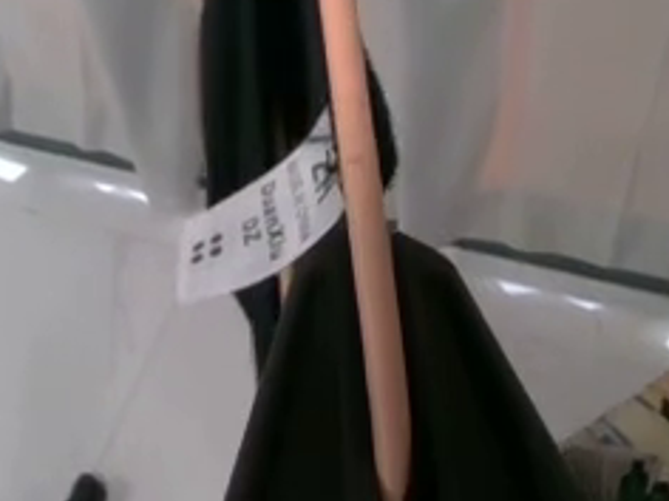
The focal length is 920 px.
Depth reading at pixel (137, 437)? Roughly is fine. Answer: 1.2 m.
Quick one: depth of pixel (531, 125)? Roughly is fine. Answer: 1.2 m.
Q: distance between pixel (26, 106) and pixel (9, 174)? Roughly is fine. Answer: 0.1 m.
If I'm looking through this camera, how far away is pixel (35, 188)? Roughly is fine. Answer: 1.5 m.
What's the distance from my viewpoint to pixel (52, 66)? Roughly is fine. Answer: 1.4 m.
